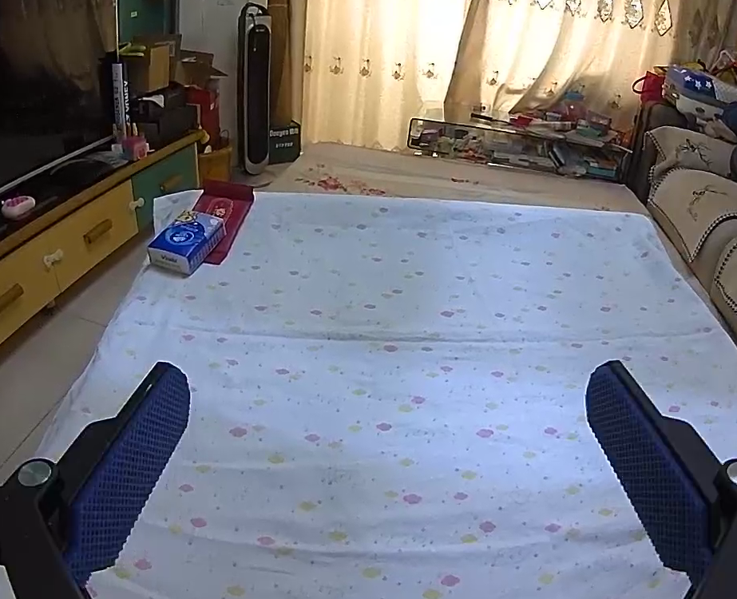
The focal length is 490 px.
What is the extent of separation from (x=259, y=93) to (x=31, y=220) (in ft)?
4.899

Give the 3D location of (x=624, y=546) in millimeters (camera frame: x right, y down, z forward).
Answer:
(150, 154, 239)

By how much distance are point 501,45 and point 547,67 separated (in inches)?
12.16

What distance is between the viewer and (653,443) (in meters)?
0.076

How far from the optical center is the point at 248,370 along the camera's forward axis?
14.24 inches

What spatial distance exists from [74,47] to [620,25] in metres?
2.858

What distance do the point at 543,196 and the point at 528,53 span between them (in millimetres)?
1048

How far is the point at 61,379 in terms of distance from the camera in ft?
4.245

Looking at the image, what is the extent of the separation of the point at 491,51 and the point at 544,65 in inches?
12.96

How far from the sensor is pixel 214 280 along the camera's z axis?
453mm

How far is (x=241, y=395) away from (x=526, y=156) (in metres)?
2.514

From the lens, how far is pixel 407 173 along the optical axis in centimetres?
233.8

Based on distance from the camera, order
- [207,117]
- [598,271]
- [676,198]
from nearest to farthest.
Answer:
[598,271] → [676,198] → [207,117]

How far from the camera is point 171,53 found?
197.7 centimetres

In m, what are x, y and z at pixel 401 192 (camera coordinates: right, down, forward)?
(0.141, -0.460, 2.084)

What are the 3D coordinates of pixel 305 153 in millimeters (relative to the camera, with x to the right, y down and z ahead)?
(-350, -793, 2591)

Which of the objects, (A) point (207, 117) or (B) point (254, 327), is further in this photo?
(A) point (207, 117)

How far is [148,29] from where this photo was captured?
2146 millimetres

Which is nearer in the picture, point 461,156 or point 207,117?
point 207,117

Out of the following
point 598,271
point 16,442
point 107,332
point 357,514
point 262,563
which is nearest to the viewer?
point 262,563

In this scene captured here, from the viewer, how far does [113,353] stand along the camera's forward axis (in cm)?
35.7

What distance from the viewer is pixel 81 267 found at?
1561 mm

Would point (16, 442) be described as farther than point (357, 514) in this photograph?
Yes
